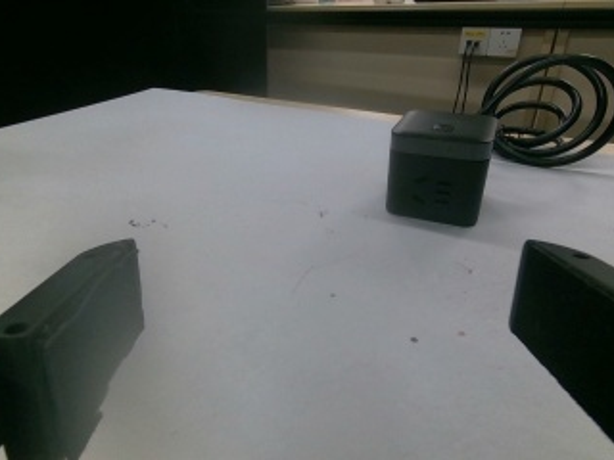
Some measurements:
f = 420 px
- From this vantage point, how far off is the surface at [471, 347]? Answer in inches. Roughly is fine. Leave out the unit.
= 7
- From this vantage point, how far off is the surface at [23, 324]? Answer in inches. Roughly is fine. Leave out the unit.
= 2
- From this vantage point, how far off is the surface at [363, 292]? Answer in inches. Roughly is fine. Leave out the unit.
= 8
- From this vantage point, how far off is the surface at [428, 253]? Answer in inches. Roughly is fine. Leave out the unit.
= 10
